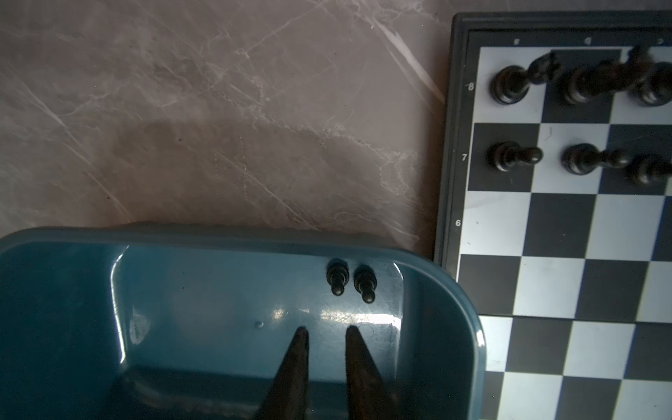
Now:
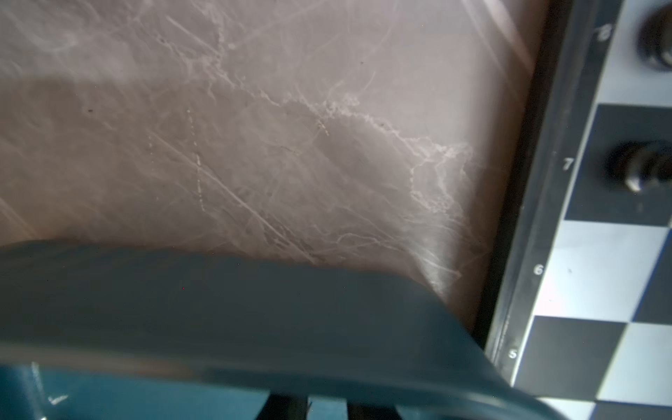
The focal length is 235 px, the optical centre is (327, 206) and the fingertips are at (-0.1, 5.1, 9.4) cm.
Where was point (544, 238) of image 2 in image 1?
[457, 202]
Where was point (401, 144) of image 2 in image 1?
[372, 152]
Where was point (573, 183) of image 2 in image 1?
[469, 168]
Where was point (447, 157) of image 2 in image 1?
[401, 159]
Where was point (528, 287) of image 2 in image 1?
[453, 235]
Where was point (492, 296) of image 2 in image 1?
[433, 243]
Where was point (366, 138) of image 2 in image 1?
[350, 150]
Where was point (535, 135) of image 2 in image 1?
[443, 142]
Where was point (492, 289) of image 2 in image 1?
[435, 241]
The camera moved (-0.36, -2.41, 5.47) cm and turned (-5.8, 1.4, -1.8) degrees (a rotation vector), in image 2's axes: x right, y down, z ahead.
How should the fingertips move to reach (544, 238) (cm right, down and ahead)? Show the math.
Match in image 1: (457, 202)
Lens distortion: small
Without the rotation = (457, 202) rotated by (5.8, -1.4, 1.8) degrees = (451, 182)
Disparity in x = 451 - 544 = -93 px
Pixels from centre = 451 - 327 = 124 px
Depth = (focal length × move right - pixels from centre × move ahead) / disparity = (235 × (-0.36) - 124 × 5.47) / (-93) = (-84.6 - 678.28) / (-93) = -762.88 / (-93) = 8.2 cm
Right of the camera = (x - centre x) × depth / focal length = (544 - 327) × 8.2 / 235 = 7.6 cm
Down from the camera = (y - centre y) × depth / focal length = (238 - 206) × 8.2 / 235 = 1.1 cm
Offset = (right, down, depth) - fingertips = (7.6, 1.1, 8.2) - (-0.1, 5.1, 9.4) = (7.7, -4.0, -1.2) cm
Would the fingertips close on that exact spot? no
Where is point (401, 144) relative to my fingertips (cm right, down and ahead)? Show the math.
Match in image 1: (372, 152)
Lens distortion: small
Without the rotation = (372, 152) rotated by (5.8, -1.4, 1.8) degrees = (369, 128)
Disparity in x = 369 - 401 = -32 px
Pixels from centre = 369 - 327 = 42 px
Depth = (focal length × move right - pixels from centre × move ahead) / disparity = (235 × (-0.36) - 42 × 5.47) / (-32) = (-84.6 - 229.74) / (-32) = -314.34 / (-32) = 9.8 cm
Right of the camera ≈ 3.1 cm
Down from the camera ≈ -2.4 cm
Offset = (right, down, depth) - fingertips = (3.1, -2.4, 9.8) - (-0.1, 5.1, 9.4) = (3.2, -7.5, 0.4) cm
Would the fingertips close on that exact spot? no
